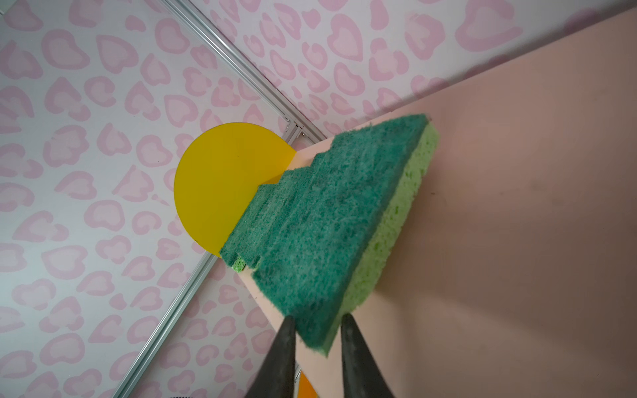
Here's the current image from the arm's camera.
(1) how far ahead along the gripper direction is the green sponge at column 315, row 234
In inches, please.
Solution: 1.6 inches
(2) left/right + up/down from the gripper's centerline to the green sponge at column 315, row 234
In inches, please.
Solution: 0.0 inches to the right, 0.7 inches up
